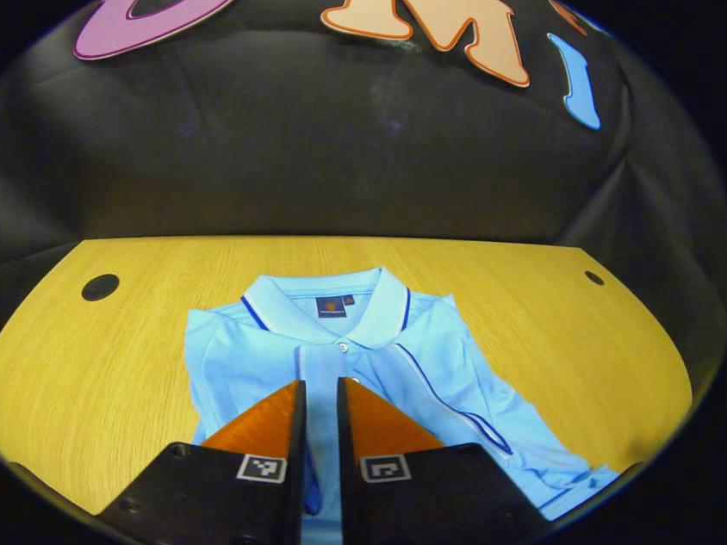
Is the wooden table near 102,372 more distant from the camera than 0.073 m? Yes.
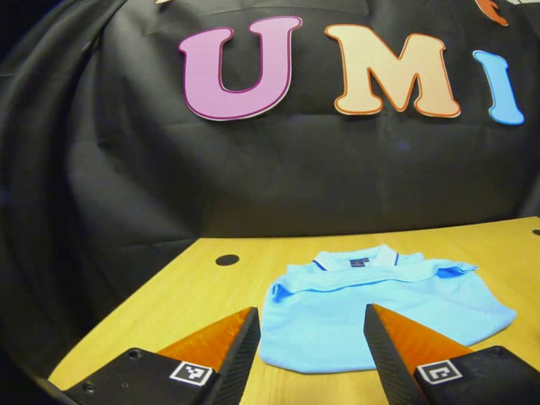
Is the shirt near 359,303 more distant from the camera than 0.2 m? Yes.
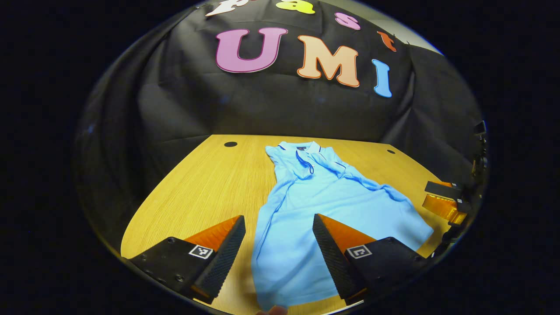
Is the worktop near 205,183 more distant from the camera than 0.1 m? Yes.
